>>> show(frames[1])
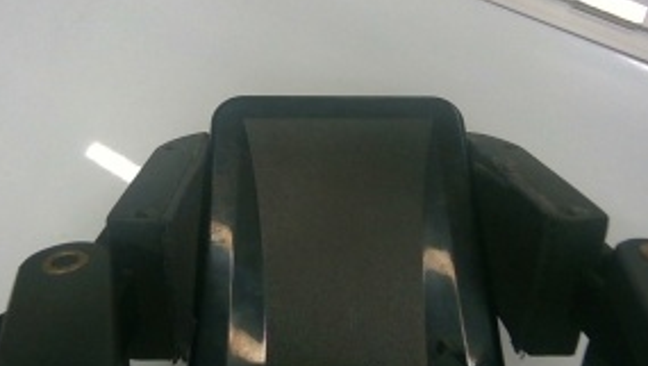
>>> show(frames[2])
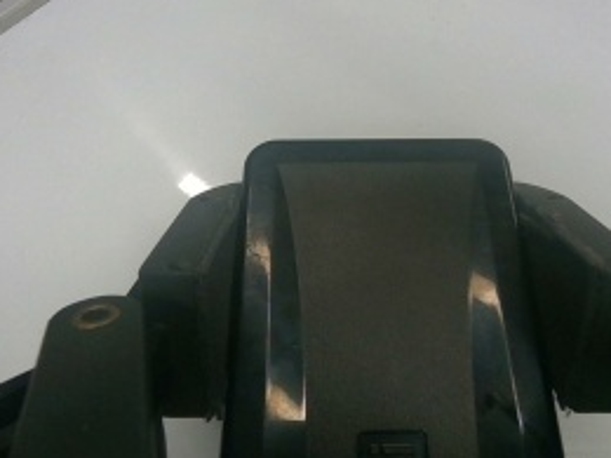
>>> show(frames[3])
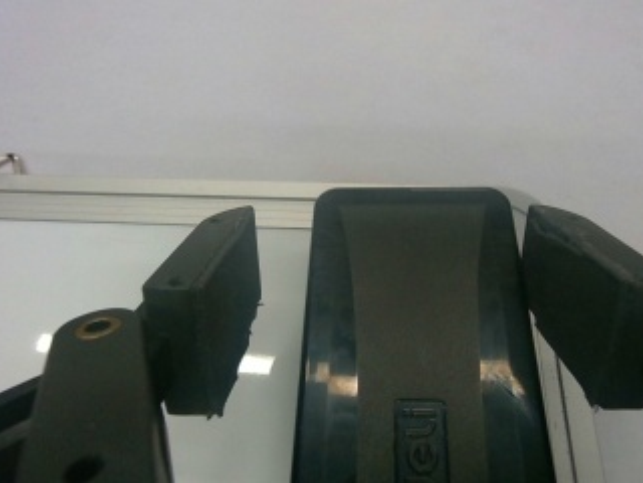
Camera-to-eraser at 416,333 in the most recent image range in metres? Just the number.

0.09

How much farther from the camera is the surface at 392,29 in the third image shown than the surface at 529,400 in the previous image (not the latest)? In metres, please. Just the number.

0.13

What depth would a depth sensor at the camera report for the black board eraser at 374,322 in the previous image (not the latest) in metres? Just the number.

0.08

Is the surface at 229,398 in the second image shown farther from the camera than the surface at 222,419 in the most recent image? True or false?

False

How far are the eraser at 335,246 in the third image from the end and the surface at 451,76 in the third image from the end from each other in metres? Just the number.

0.08

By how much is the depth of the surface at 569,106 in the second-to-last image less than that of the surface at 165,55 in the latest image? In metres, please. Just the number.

0.07

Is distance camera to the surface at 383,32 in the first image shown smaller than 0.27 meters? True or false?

True

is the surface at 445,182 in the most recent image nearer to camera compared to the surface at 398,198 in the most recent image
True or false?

False

